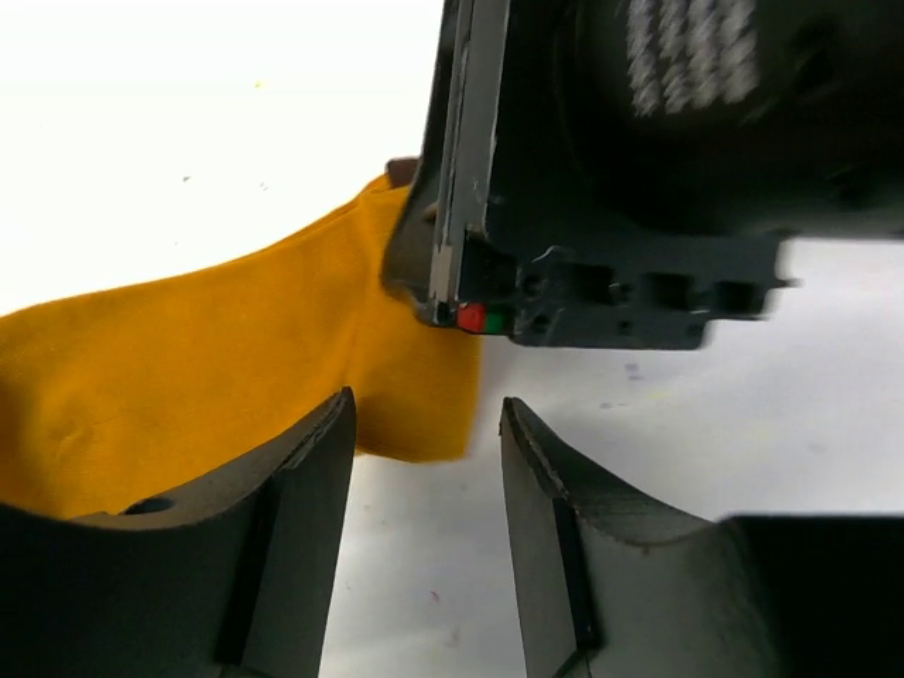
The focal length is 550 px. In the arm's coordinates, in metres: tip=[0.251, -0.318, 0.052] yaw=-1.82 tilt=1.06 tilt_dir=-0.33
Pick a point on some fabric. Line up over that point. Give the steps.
Fabric: pixel (136, 387)
Spot straight below the gripper: (417, 413)
Gap right in the picture ≈ -0.090 m
Gap up in the picture ≈ 0.006 m
Picture right, in the arm's axes = (cos(yaw), sin(yaw)) = (cos(-1.82), sin(-1.82)) = (-0.247, -0.969)
Picture up, in the arm's axes = (-sin(yaw), cos(yaw)) = (0.969, -0.247)
Move = gap right * picture right + gap up * picture up = -0.090 * (-0.247, -0.969) + 0.006 * (0.969, -0.247) = (0.028, 0.086) m
New position = tip + move = (0.251, -0.318) + (0.028, 0.086) = (0.279, -0.232) m
Length of the move = sqrt(0.028^2 + 0.086^2) = 0.090 m
Lined up before the move (within 0.02 m)? 0.090 >= 0.02, so no
